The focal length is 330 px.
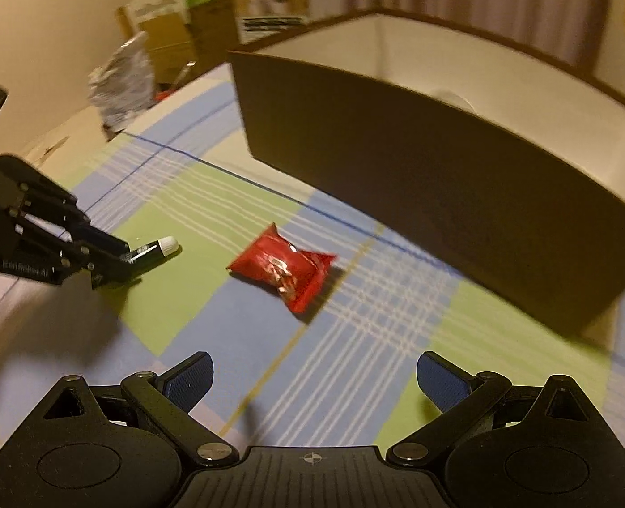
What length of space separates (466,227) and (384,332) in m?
0.089

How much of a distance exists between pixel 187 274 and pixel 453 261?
205 millimetres

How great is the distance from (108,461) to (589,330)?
0.286 meters

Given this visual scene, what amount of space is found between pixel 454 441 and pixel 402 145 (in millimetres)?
179

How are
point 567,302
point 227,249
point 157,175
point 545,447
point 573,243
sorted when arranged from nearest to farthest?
point 545,447, point 573,243, point 567,302, point 227,249, point 157,175

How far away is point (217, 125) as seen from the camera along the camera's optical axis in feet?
1.286

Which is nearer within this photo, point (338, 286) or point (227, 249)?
point (338, 286)

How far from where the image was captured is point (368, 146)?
21.9cm

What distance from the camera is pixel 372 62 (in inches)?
16.02

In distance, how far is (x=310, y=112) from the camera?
23.4cm

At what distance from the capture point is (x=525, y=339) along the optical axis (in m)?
0.194

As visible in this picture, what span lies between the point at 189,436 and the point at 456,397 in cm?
8.3

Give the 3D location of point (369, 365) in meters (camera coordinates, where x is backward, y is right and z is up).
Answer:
(-0.197, 0.035, -0.069)

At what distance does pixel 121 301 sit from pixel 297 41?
0.297 meters

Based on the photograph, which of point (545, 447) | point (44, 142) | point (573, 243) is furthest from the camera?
point (44, 142)

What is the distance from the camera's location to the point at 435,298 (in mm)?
223

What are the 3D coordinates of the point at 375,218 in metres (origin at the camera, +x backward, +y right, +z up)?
(-0.269, 0.051, 0.029)

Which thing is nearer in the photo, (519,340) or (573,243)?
(573,243)

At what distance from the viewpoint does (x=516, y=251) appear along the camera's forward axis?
183mm

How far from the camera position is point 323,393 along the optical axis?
0.616 feet

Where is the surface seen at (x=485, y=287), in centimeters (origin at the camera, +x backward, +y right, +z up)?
(-22.4, 12.9, -2.3)

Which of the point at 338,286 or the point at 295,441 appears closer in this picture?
the point at 295,441

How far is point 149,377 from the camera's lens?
0.285 ft
